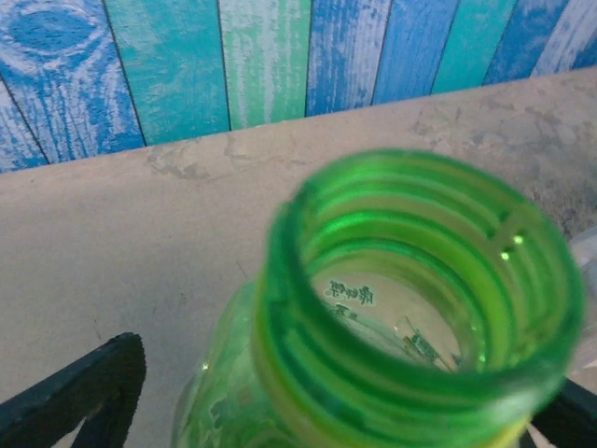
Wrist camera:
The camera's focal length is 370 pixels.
Is the surface at (124, 162) in front of the surface at (557, 419), as seen from the camera? (Y/N)
N

Depth reading at the surface at (200, 252)?
approximately 11.6 in

Which is nearer in depth, the surface at (454, 90) or the surface at (203, 108)?
the surface at (203, 108)

Say the depth of the surface at (96, 420).
approximately 3.3 in

Can you tell how far the surface at (386, 116) is from the camera?
approximately 17.5 in

Please determine how far apart the surface at (203, 108) and the surface at (200, 252) are.
approximately 7.1 in

